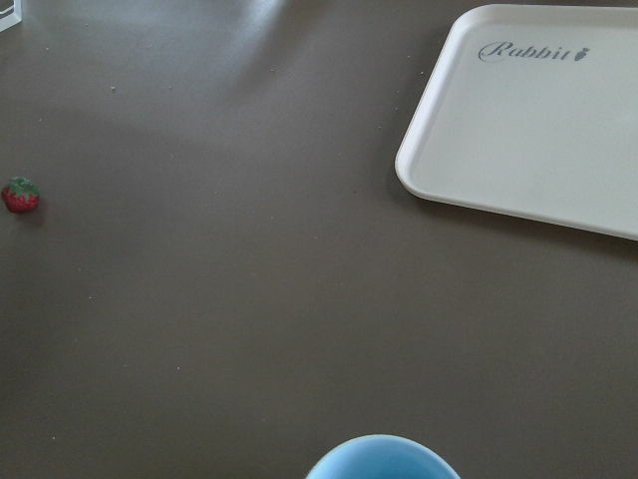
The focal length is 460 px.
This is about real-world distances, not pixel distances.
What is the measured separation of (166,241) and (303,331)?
15.4cm

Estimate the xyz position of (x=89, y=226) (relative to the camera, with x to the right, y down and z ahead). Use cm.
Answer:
(-21.6, -1.1, 43.1)

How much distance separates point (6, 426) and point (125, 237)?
169mm

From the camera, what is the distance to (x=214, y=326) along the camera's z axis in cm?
34.3

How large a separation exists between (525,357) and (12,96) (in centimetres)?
65.5

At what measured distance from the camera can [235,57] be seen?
1.670 ft

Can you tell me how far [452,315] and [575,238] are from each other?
9.9 cm

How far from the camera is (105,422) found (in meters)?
0.325

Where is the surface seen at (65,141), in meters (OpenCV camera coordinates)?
(-0.282, -0.107, 0.509)

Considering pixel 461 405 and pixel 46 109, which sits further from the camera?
pixel 46 109

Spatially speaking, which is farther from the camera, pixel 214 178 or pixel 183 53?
pixel 183 53

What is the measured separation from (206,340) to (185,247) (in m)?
0.089

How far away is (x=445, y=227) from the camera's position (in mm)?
338

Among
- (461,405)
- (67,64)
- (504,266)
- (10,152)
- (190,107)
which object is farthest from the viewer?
(67,64)

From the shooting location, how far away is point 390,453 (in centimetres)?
20.2

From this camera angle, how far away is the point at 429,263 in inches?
12.83

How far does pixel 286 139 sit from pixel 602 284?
27.6 cm

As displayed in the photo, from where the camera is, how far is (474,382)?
0.279m

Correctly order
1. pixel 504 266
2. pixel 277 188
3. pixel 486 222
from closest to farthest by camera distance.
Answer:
pixel 504 266 → pixel 486 222 → pixel 277 188

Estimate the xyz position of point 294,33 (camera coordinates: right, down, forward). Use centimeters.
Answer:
(-2.8, -22.4, 50.4)

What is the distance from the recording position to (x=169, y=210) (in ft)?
1.364

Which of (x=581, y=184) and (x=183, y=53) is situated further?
(x=183, y=53)

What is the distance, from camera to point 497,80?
395 millimetres
